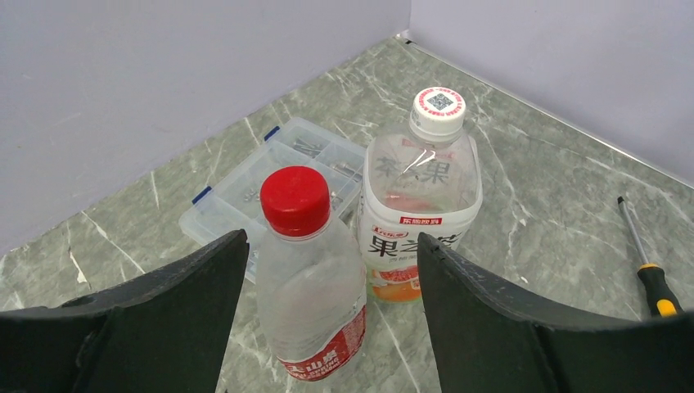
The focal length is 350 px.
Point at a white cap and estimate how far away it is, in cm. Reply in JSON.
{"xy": [437, 115], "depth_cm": 19.2}
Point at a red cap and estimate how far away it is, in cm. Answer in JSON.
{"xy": [295, 196], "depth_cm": 15.7}
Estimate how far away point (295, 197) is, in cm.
15.6
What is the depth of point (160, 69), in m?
0.409
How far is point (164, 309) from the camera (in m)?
0.081
